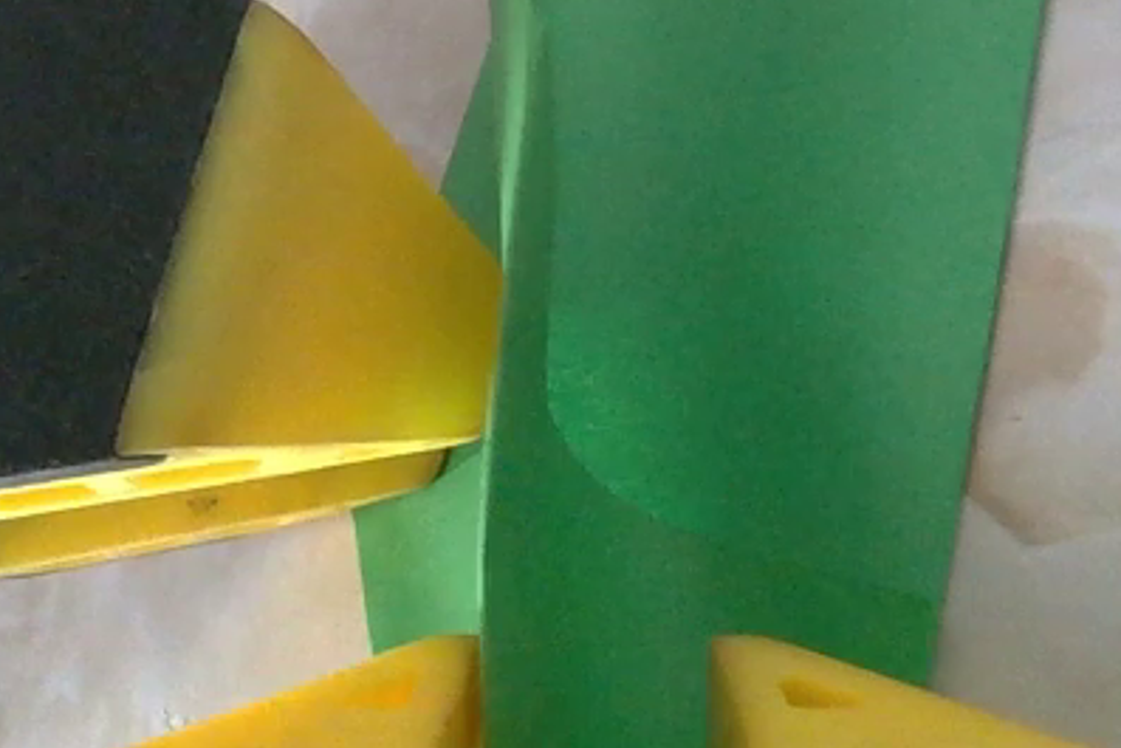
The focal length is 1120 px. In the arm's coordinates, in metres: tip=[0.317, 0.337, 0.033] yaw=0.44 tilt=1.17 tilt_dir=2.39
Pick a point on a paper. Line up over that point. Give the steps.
Paper: pixel (792, 151)
Spot straight below the gripper: (717, 724)
Gap right in the image ≈ 0.016 m
Gap up in the image ≈ 0.061 m
Image right, in the arm's axes = (cos(yaw), sin(yaw)) = (cos(0.44), sin(0.44)) = (0.905, 0.426)
Image up, in the arm's axes = (-sin(yaw), cos(yaw)) = (-0.426, 0.905)
Move = gap right * image right + gap up * image up = 0.016 * (0.905, 0.426) + 0.061 * (-0.426, 0.905) = (-0.012, 0.062) m
Target = tip + move = (0.317, 0.337) + (-0.012, 0.062) = (0.305, 0.399) m
Length of the move = sqrt((-0.012)^2 + 0.062^2) = 0.063 m
Lined up before moving (within 0.02 m)? 0.063 >= 0.02, so no
